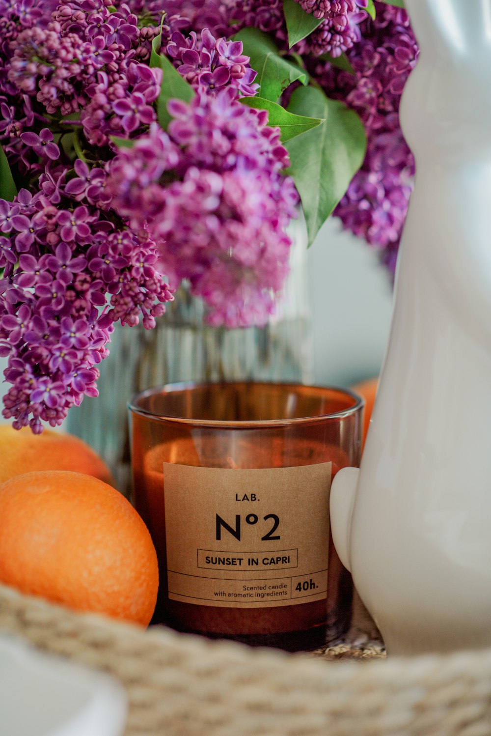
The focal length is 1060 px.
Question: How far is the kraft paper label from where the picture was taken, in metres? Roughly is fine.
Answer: 0.37 meters

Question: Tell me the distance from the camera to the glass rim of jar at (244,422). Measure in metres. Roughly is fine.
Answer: 0.38 meters

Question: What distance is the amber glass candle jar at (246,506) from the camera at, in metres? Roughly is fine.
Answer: 0.37 meters

